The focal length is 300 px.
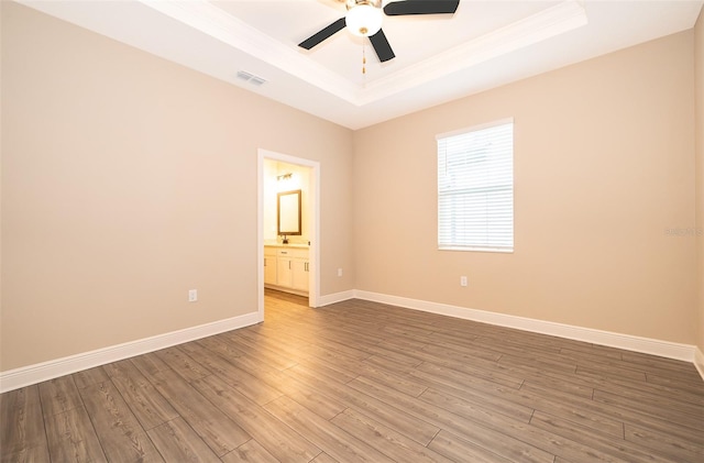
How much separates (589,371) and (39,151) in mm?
4651

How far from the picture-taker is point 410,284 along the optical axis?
4.43m

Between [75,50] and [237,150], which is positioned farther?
[237,150]

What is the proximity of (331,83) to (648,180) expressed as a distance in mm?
3412

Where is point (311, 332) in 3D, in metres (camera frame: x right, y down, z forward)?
(-0.45, 1.14, 3.39)

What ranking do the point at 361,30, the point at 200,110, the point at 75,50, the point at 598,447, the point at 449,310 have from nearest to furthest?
the point at 598,447 → the point at 361,30 → the point at 75,50 → the point at 200,110 → the point at 449,310

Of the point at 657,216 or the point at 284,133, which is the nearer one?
the point at 657,216

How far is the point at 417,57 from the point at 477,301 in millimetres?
2967

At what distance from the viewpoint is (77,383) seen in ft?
7.52

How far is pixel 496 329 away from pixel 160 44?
4.50 meters

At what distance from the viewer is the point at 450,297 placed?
13.2ft

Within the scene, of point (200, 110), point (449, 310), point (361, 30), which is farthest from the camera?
point (449, 310)

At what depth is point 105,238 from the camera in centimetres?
264

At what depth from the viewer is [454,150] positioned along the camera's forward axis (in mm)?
3998

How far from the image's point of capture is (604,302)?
2.95 meters

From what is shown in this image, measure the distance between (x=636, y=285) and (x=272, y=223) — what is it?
5.78 m

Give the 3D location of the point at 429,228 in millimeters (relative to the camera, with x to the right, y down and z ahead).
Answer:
(1087, -46, 4230)

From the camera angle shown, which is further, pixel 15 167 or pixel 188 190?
pixel 188 190

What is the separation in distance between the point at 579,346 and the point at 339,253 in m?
3.21

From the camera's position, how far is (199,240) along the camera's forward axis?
3.27 meters

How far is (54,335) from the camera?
7.84ft

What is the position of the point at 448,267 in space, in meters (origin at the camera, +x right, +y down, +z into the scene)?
(1.29, 0.49, 4.04)

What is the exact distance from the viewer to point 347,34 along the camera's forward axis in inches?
117
